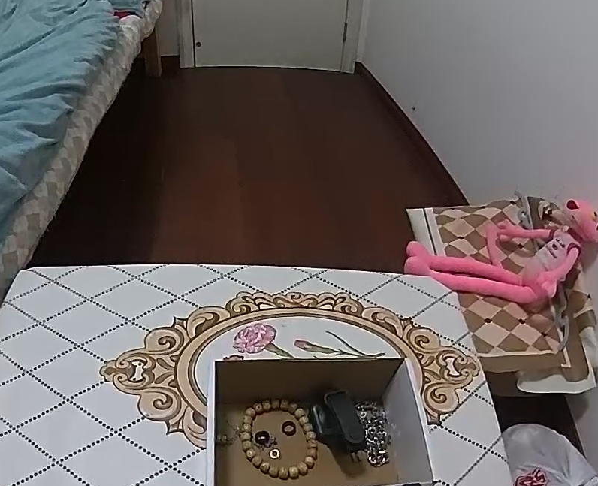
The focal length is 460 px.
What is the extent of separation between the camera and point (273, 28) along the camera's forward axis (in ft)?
7.525

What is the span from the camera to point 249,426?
1.297 feet

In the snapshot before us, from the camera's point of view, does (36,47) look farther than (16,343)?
Yes

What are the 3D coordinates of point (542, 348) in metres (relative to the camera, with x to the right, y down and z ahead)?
(0.508, 0.180, 0.839)

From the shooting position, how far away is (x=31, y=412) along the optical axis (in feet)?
1.221

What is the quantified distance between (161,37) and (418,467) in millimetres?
2407

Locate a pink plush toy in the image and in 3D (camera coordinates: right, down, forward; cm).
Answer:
[507,262], at (49.8, 2.0, 102.2)

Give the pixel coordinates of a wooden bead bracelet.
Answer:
(279, 439)

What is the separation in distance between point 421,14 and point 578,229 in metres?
1.199

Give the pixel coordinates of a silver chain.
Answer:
[375, 436]

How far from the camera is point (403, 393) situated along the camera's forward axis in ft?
1.303

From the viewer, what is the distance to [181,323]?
486mm

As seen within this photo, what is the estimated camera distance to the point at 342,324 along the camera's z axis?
51.7 centimetres

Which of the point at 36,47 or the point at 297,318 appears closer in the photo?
the point at 297,318

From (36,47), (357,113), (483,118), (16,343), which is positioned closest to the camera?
(16,343)

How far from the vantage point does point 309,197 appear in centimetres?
150.7

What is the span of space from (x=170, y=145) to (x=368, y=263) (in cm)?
87.6

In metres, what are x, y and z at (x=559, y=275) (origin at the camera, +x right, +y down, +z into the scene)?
(0.535, 0.032, 0.836)

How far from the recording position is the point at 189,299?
0.515m

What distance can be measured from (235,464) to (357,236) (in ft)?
3.515
